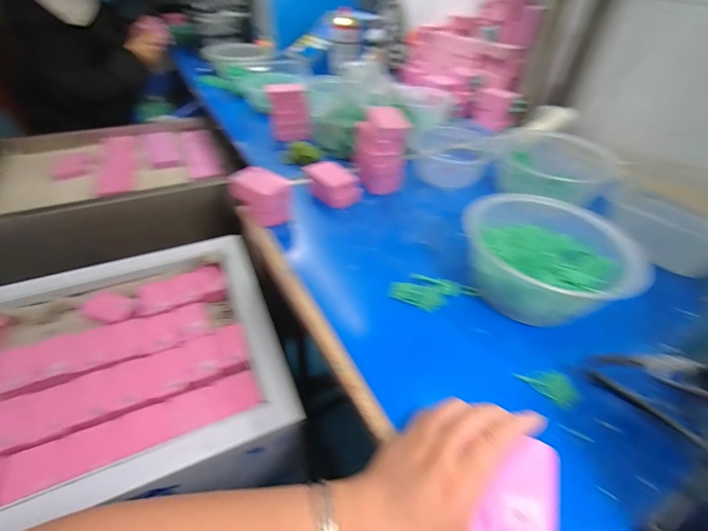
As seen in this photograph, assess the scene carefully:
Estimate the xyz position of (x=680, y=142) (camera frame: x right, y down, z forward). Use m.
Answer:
(0.564, -0.212, 0.611)

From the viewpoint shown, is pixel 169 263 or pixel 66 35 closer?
pixel 169 263

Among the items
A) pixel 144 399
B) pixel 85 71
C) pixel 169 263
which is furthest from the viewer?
pixel 85 71

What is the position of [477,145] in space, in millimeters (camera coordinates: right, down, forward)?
(236, -228, 674)

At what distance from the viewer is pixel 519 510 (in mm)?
218

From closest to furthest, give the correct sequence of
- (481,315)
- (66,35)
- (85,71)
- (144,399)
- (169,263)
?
(481,315), (144,399), (169,263), (66,35), (85,71)

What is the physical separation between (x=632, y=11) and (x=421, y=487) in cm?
83.3

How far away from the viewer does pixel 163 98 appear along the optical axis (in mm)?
1268

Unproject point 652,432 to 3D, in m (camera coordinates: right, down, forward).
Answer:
(0.249, 0.139, 0.295)

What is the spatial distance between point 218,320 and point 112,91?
939mm

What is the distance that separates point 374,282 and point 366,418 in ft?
0.509

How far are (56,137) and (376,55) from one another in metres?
0.876

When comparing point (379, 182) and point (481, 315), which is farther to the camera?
point (379, 182)

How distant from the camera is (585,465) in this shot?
27.6 cm

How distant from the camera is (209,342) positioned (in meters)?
0.540

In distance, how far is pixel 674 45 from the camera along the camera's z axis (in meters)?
0.597

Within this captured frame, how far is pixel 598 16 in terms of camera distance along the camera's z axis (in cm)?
64.5

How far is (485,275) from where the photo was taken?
37.4cm

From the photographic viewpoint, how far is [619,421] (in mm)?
300

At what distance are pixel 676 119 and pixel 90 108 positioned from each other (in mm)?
1472

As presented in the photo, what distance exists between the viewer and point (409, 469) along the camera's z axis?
0.233 meters

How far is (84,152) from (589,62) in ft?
3.836

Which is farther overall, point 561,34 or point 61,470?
point 561,34
